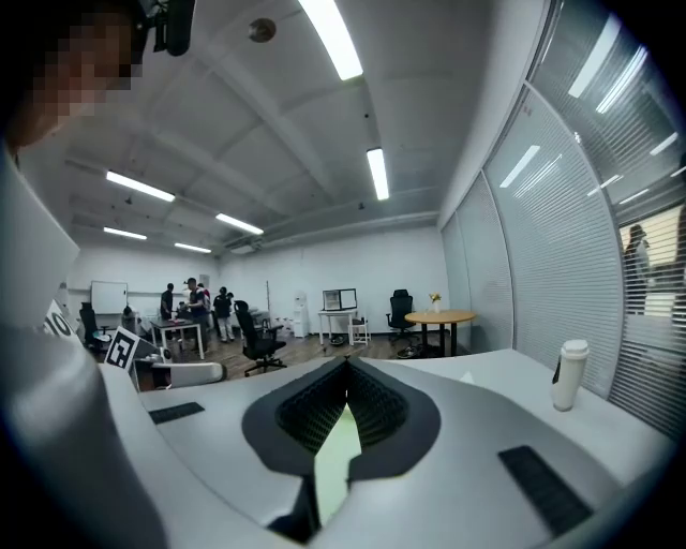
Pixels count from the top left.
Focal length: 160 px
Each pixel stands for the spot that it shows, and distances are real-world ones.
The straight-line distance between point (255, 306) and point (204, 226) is 2.9 metres.
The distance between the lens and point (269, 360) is 2.2 metres.
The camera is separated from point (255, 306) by 4.8 metres.
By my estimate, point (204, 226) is 3.8 metres from the camera.
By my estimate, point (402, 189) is 3.5 metres from the camera.
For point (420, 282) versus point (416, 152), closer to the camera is point (416, 152).
